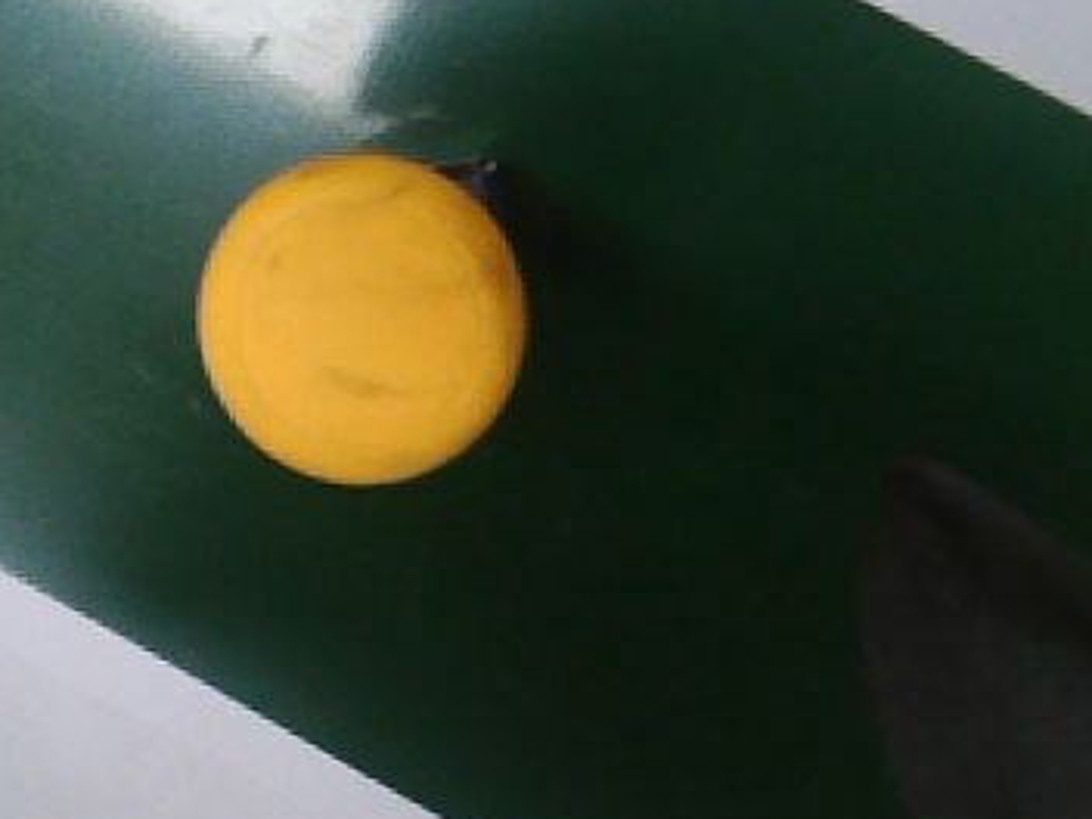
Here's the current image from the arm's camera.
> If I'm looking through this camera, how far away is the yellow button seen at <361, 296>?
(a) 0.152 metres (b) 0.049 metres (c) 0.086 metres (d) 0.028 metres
a
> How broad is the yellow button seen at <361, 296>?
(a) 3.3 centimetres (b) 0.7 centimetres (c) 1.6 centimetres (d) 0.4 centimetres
a
